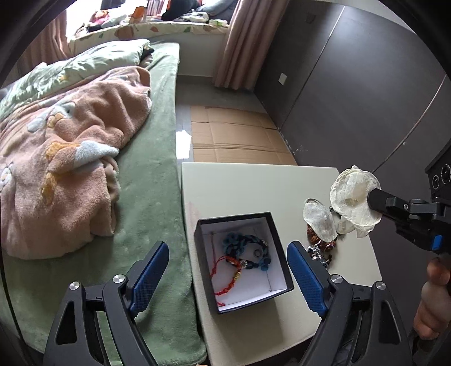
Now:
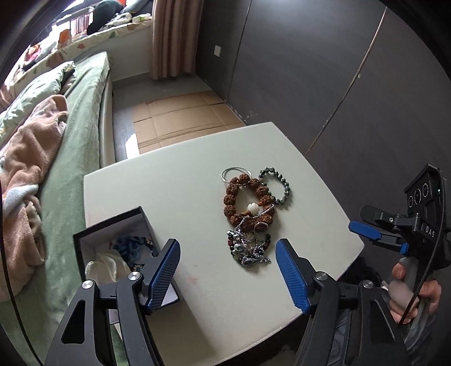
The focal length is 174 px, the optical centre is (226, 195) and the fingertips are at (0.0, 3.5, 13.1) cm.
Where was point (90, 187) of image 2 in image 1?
[189, 177]
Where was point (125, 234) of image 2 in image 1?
[234, 230]
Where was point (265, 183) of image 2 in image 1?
[332, 217]
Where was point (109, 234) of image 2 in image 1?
[220, 227]
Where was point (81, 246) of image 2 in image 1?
[202, 232]
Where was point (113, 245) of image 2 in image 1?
[222, 238]
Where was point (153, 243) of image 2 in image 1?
[269, 243]
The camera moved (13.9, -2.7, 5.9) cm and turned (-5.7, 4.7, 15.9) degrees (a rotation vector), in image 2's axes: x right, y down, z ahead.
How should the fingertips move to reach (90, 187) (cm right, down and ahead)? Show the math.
Same point in image 1: (189, 177)
Lens distortion: too large to triangulate
Estimated depth ≈ 23.4 cm
Right of the camera ≈ -23.7 cm
Down from the camera ≈ -1.4 cm
Offset = (right, down, depth) − fingertips = (-23.7, -1.4, 23.4) − (0.0, 3.5, 13.1) = (-23.7, -4.9, 10.3) cm
Would the fingertips close on that exact spot? no
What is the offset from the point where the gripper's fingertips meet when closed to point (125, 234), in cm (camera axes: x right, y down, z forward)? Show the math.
Same point in image 1: (234, 230)
Lens distortion: too large to triangulate
Estimated depth ≈ 19.4 cm
Right of the camera ≈ -13.2 cm
Down from the camera ≈ 5.0 cm
Offset = (right, down, depth) − fingertips = (-13.2, 5.0, 19.4) − (0.0, 3.5, 13.1) = (-13.2, 1.5, 6.3) cm
Would the fingertips close on that exact spot? no
